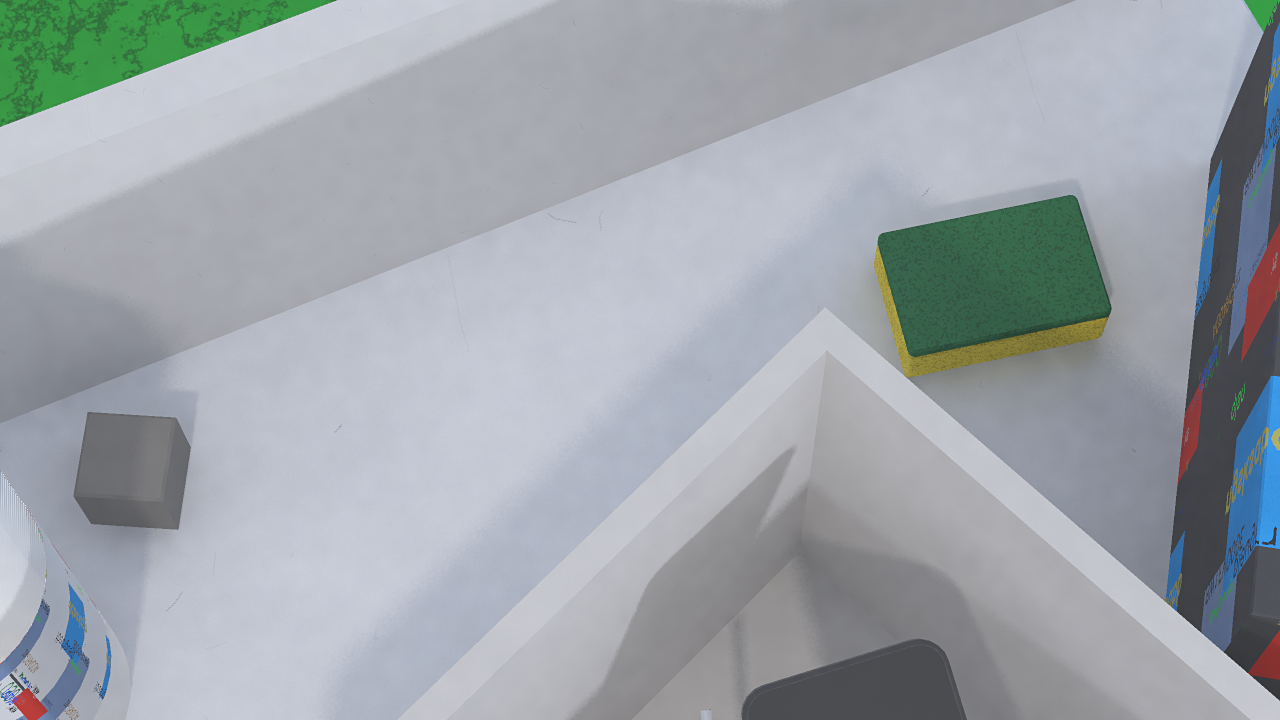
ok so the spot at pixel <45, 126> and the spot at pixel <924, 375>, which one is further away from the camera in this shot the spot at pixel <924, 375>
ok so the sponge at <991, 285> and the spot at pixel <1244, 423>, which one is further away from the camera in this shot the sponge at <991, 285>
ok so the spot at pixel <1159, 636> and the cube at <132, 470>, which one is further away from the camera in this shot the cube at <132, 470>
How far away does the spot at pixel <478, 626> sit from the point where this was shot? around 107.2 centimeters
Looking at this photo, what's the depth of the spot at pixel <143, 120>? around 94.7 centimeters
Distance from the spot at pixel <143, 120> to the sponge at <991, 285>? around 37.0 centimeters
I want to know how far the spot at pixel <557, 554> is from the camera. around 108.4 centimeters
